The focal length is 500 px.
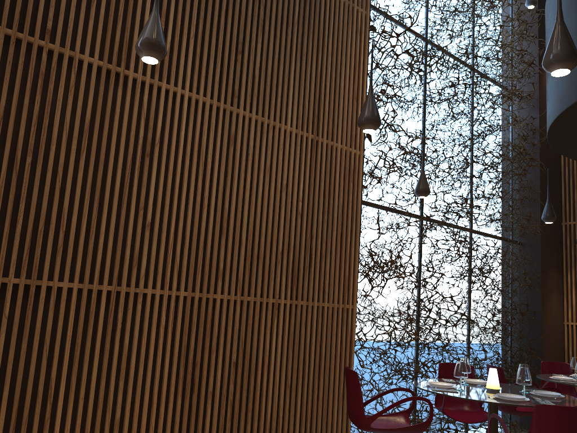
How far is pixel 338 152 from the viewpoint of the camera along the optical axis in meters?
6.05

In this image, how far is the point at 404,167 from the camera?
298 inches

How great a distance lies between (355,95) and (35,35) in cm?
369

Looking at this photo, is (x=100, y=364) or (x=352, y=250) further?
(x=352, y=250)

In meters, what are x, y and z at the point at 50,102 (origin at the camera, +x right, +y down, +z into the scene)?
(-1.93, -1.03, 4.04)

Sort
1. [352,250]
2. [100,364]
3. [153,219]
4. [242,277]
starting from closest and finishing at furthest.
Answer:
[100,364] → [153,219] → [242,277] → [352,250]

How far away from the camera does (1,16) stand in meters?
3.92

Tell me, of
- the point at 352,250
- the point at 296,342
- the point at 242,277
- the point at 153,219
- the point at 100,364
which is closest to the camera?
the point at 100,364

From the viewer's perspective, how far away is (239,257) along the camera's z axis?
201 inches

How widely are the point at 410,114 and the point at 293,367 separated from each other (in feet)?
14.6

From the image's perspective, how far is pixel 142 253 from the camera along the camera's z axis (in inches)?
175

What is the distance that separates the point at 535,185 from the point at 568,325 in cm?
273

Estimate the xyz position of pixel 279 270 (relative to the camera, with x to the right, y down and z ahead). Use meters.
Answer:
(-0.09, 0.43, 5.35)

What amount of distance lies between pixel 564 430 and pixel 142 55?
3974 mm

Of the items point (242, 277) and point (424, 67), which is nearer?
point (242, 277)

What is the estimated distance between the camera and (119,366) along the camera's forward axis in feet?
14.0

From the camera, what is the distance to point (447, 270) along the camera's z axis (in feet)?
25.8

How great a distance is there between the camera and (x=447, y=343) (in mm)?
7272

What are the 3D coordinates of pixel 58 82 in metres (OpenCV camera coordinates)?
(-1.91, -1.22, 4.15)

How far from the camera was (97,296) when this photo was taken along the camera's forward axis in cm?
420

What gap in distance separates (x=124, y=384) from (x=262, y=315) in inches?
59.3

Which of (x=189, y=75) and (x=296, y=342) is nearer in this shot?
(x=189, y=75)

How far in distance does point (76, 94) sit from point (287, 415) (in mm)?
3713
